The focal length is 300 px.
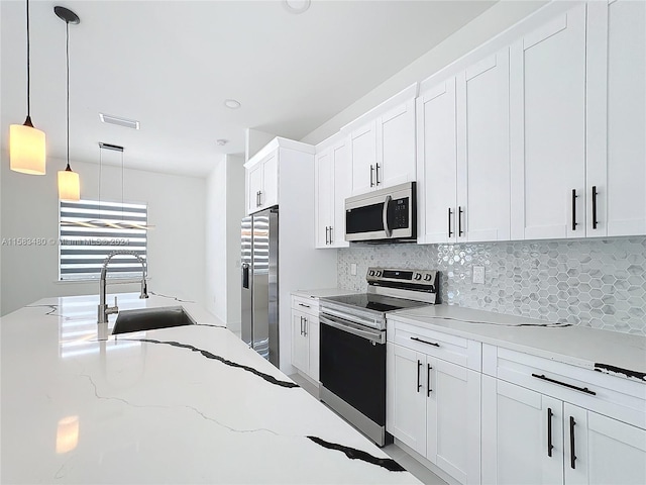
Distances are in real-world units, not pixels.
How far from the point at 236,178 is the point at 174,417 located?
4816mm

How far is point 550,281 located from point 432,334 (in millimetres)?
730

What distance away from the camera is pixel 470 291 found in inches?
82.7

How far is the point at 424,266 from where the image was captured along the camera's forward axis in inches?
96.0

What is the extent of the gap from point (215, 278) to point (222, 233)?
0.99 m

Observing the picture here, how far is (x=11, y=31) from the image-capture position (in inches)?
86.5

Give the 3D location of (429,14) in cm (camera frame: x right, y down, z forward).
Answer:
(73, -157, 209)

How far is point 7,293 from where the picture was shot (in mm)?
4746

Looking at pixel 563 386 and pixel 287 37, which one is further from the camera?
pixel 287 37

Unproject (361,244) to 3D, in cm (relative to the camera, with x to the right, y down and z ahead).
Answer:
(36, 1, 284)

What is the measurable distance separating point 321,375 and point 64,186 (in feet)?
8.71

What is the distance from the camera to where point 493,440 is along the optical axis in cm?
140

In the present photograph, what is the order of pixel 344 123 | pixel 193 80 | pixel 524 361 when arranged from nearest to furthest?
pixel 524 361 < pixel 193 80 < pixel 344 123

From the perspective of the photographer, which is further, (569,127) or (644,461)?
(569,127)

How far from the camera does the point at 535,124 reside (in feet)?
5.04

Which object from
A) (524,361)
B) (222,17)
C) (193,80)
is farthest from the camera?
(193,80)

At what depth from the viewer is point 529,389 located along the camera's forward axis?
128cm

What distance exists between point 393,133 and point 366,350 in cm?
163

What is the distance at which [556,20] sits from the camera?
1.45 metres

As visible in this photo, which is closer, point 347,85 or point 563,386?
point 563,386

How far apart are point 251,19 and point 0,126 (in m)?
3.85

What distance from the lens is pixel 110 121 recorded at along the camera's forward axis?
12.2 feet

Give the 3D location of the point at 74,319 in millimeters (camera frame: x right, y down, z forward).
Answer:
(-1454, 451, 1772)
